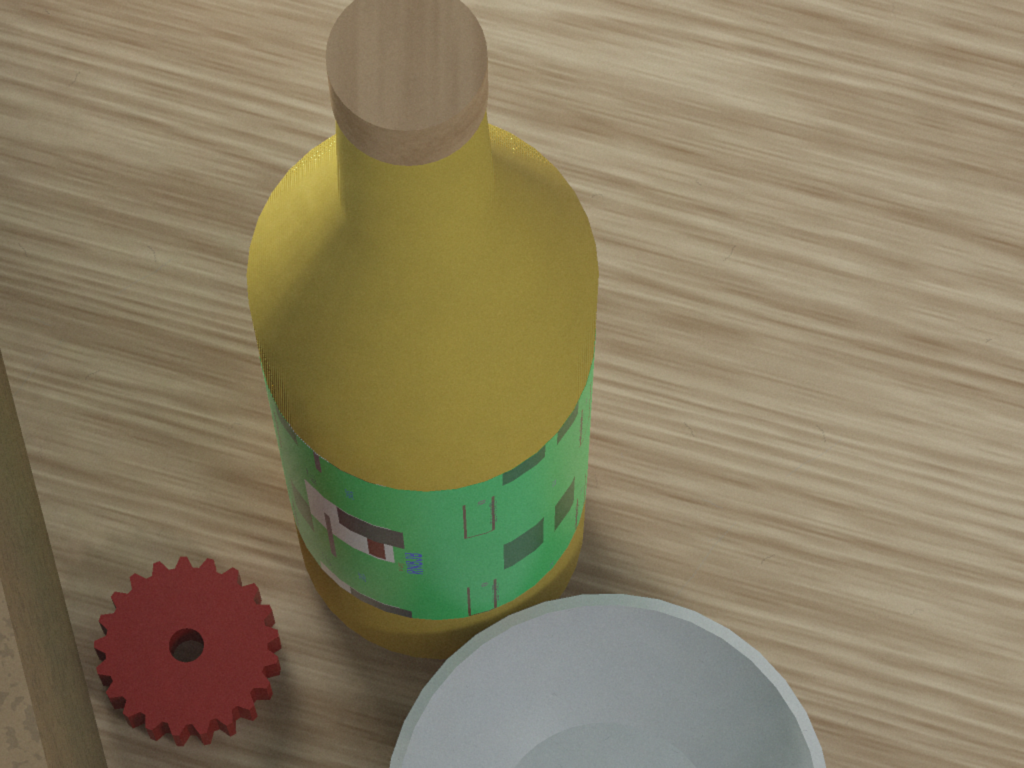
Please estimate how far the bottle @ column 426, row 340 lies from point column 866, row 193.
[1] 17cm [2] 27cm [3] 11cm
2
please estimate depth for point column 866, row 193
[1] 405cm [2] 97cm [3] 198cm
2
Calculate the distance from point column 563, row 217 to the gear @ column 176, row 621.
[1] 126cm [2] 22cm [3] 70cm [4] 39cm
2
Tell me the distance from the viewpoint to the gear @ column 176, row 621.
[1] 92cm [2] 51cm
1
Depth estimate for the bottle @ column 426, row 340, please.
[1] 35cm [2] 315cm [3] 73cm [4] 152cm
3
